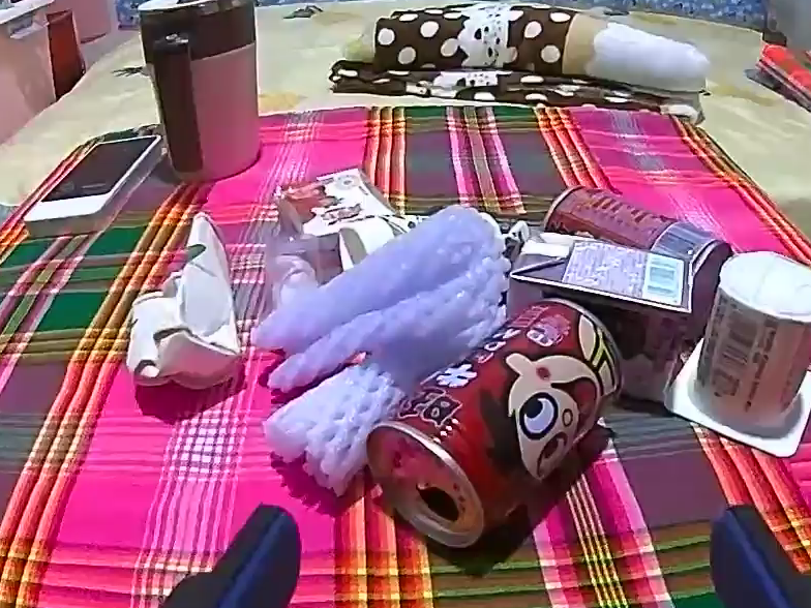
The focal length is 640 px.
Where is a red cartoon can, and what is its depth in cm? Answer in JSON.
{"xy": [485, 426], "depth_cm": 18.3}
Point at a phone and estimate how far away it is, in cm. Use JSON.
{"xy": [88, 192], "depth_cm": 37.5}
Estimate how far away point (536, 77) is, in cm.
80.0
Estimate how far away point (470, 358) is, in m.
0.21
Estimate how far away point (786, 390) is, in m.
0.23
